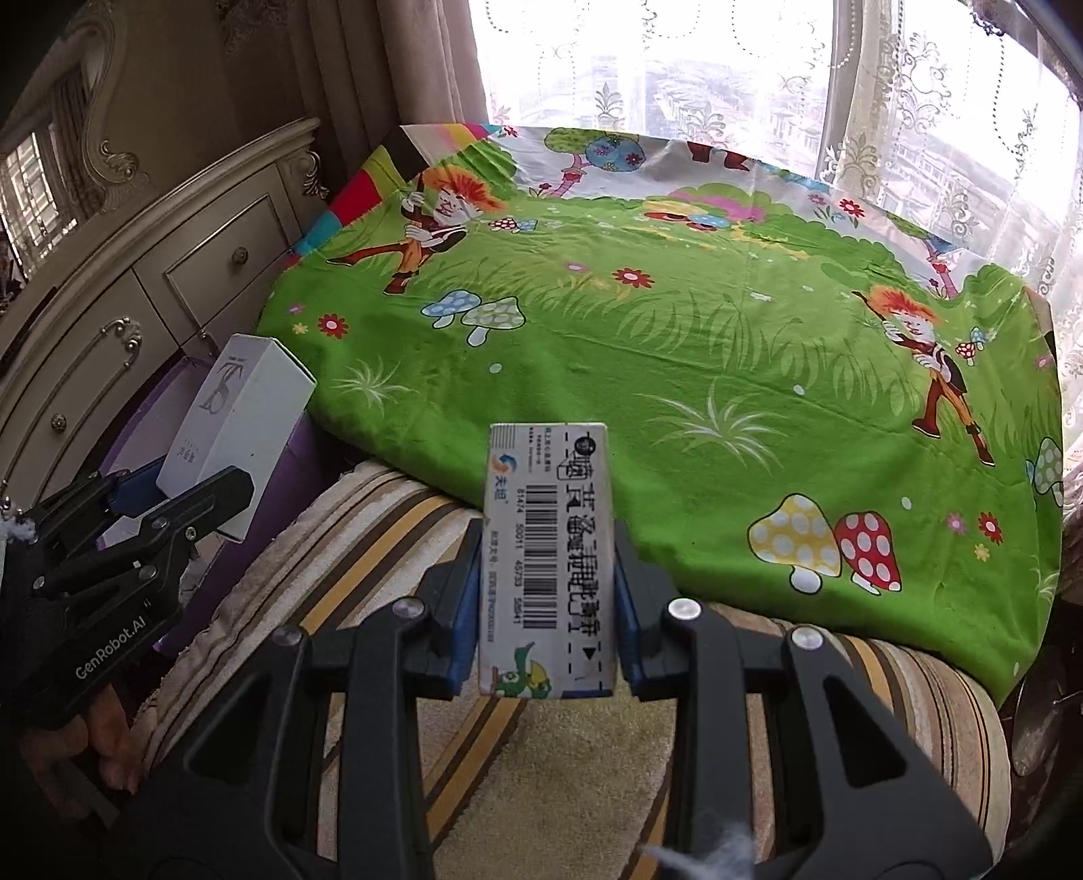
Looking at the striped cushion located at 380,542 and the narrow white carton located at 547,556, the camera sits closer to the narrow white carton.
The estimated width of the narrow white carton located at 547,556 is 0.03m.
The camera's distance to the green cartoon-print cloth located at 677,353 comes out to 0.31m.
